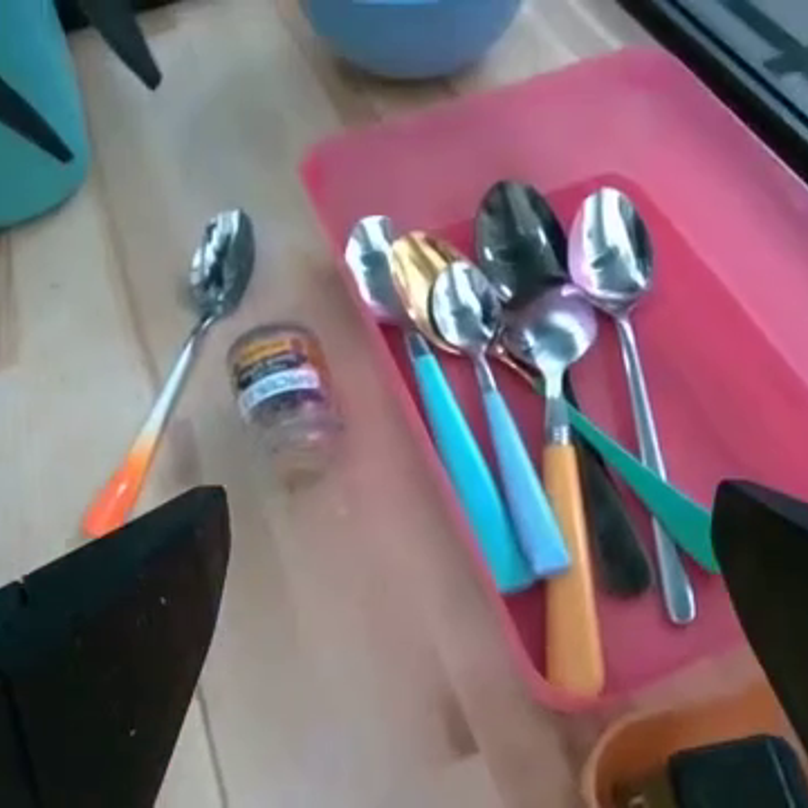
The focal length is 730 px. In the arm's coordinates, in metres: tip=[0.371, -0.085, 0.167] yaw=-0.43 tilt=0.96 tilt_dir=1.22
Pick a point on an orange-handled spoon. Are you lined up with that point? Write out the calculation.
Orange-handled spoon: pixel (223, 265)
Spot straight below the gripper: (508, 736)
Offset right in the picture ≈ -0.123 m
Offset up in the picture ≈ 0.205 m
Picture right, in the arm's axes = (cos(yaw), sin(yaw)) = (cos(-0.43), sin(-0.43)) = (0.909, -0.417)
Picture up, in the arm's axes = (-sin(yaw), cos(yaw)) = (0.417, 0.909)
Move = offset right × picture right + offset up × picture up = -0.123 × (0.909, -0.417) + 0.205 × (0.417, 0.909) = (-0.026, 0.238) m
Target = tip + move = (0.371, -0.085) + (-0.026, 0.238) = (0.345, 0.153) m
Length of the move = √((-0.026)² + 0.238²) = 0.239 m
Lined up (within 0.02 m)? 0.239 ≥ 0.02, so no
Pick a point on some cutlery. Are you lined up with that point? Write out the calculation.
Cutlery: pixel (371, 236)
Spot straight below the gripper: (508, 736)
Offset right in the picture ≈ -0.050 m
Offset up in the picture ≈ 0.212 m
Picture right, in the arm's axes = (cos(yaw), sin(yaw)) = (cos(-0.43), sin(-0.43)) = (0.909, -0.417)
Picture up, in the arm's axes = (-sin(yaw), cos(yaw)) = (0.417, 0.909)
Move = offset right × picture right + offset up × picture up = -0.050 × (0.909, -0.417) + 0.212 × (0.417, 0.909) = (0.043, 0.214) m
Target = tip + move = (0.371, -0.085) + (0.043, 0.214) = (0.414, 0.129) m
Length of the move = √(0.043² + 0.214²) = 0.218 m
Lined up (within 0.02 m)? 0.218 ≥ 0.02, so no
